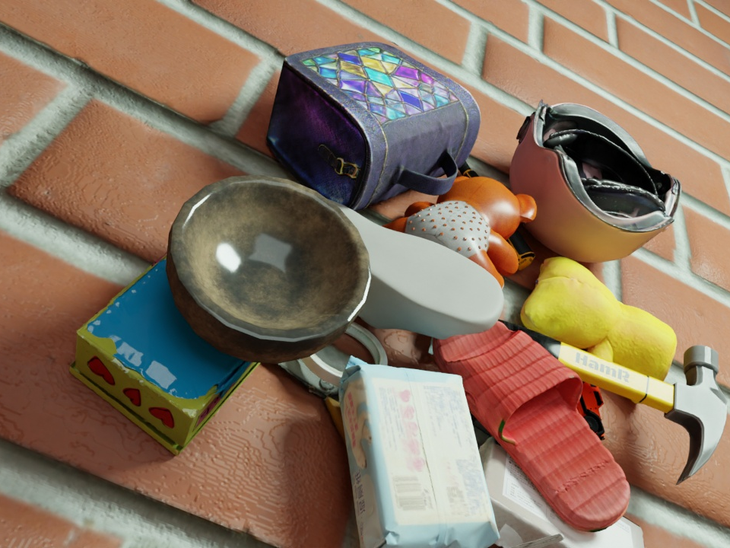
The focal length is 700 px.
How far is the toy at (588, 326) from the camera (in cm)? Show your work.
Endpoints: (534, 286), (675, 352)
Physical size ≈ 18.9 cm
Size in the image = √((675 − 534)² + (352 − 286)²) = 156 px
Depth = focal length × physical size ÷ size in the image = 700 × 18.9 ÷ 156 = 84.8 cm
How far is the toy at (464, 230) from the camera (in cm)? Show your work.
Endpoints: (405, 209), (519, 268)
Physical size ≈ 15.1 cm
Size in the image = √((519 − 405)² + (268 − 209)²) = 128 px
Depth = focal length × physical size ÷ size in the image = 700 × 15.1 ÷ 128 = 82.6 cm
